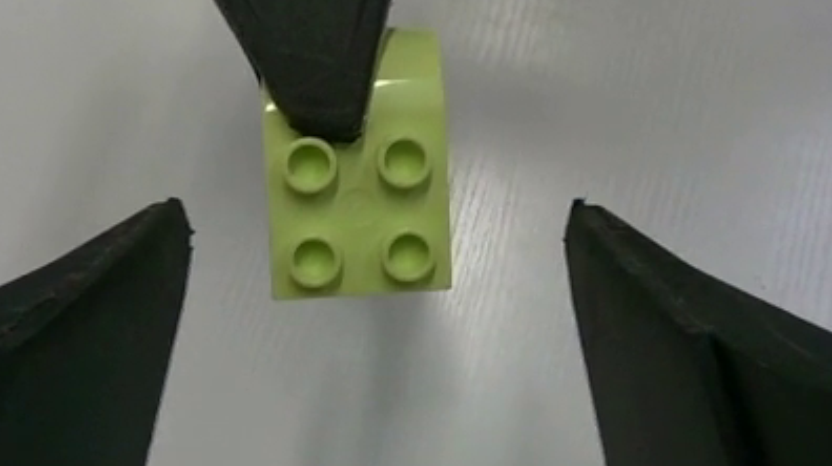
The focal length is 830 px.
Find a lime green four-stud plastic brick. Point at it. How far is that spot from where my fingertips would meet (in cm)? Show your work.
Where the fingertips would meet: pixel (373, 227), depth ≈ 14.9 cm
Lime green four-stud plastic brick: pixel (364, 189), depth ≈ 13.8 cm
Ahead = object depth - fingertip depth = 13.8 - 14.9 = -1.1 cm
Right of the fingertips ≈ -0.1 cm
Down from the fingertips ≈ -0.8 cm
Straight-line distance = sqrt(ahead^2 + right^2 + down^2) = sqrt((-1.1)^2 + (-0.1)^2 + (-0.8)^2) = 1.4 cm
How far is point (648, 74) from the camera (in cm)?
38.2
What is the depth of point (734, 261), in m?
0.351
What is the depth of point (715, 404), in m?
0.080
